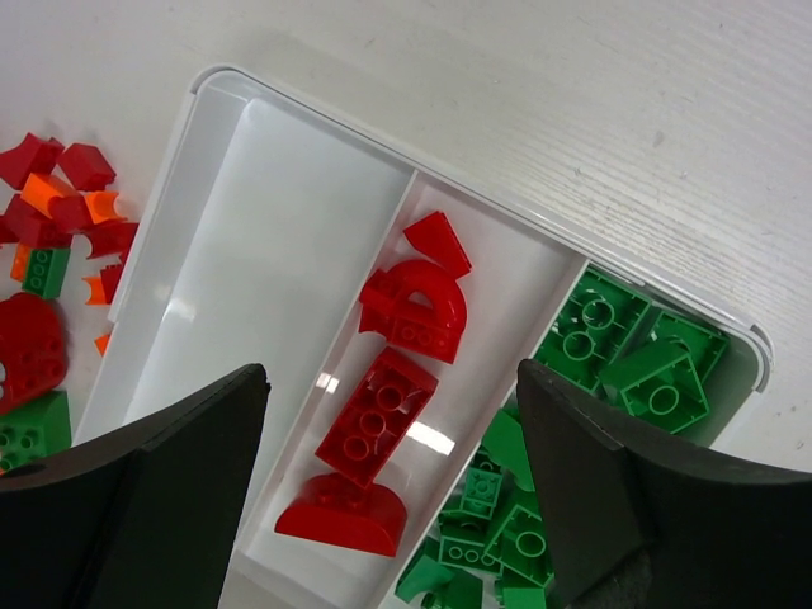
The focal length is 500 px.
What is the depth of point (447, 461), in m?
0.263
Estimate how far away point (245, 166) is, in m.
0.256
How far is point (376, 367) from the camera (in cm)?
24.0
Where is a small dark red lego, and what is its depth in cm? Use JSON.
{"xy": [331, 513], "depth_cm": 24.6}
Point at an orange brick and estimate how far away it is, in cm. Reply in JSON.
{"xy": [41, 189], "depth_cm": 26.8}
